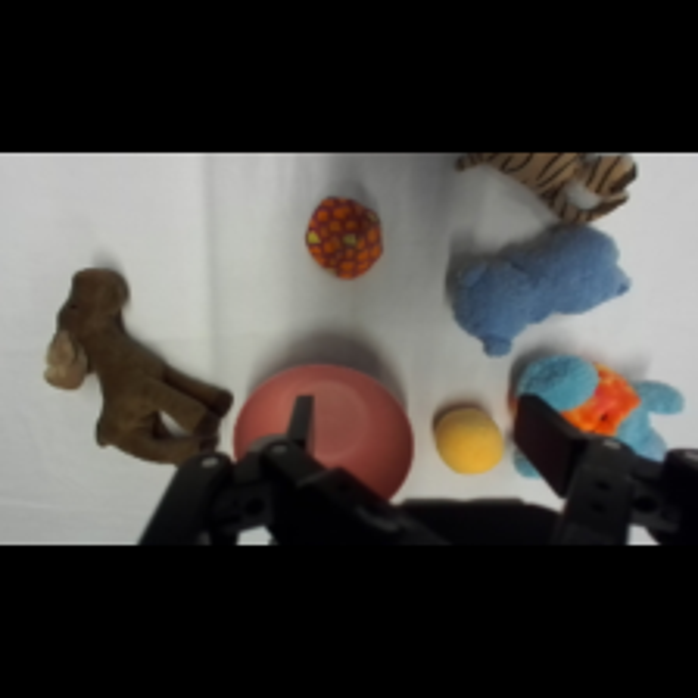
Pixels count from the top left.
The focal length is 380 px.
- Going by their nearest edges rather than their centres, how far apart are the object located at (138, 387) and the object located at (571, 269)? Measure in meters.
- Approximately 0.243 m.
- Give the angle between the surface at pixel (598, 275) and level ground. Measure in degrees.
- Approximately 5°.
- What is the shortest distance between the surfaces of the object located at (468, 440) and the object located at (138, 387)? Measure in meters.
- Approximately 0.220 m.
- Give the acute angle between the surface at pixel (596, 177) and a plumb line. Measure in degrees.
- Approximately 82°.
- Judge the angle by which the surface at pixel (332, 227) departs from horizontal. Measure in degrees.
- Approximately 26°.
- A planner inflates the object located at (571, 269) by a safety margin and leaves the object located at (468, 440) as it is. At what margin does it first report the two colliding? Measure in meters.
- Approximately 0.081 m.
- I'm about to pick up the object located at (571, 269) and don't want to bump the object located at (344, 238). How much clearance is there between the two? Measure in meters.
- Approximately 0.067 m.
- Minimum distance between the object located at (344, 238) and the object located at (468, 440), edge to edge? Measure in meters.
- Approximately 0.170 m.
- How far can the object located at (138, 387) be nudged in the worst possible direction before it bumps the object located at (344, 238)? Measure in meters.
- Approximately 0.168 m.
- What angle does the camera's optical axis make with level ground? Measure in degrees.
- Approximately 73°.
